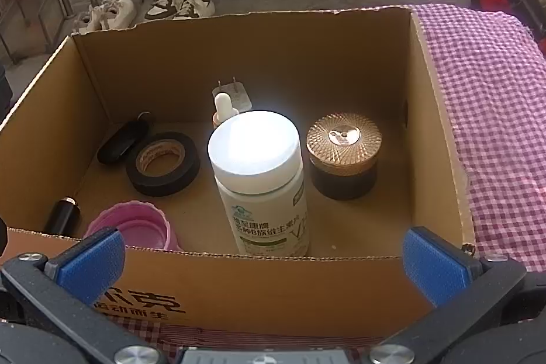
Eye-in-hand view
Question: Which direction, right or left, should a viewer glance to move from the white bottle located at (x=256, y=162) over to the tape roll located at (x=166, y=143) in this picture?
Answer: left

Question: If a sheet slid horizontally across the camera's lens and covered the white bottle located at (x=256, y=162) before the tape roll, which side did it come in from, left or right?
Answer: right

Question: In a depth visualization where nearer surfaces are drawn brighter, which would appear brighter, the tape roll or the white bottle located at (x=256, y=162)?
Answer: the white bottle

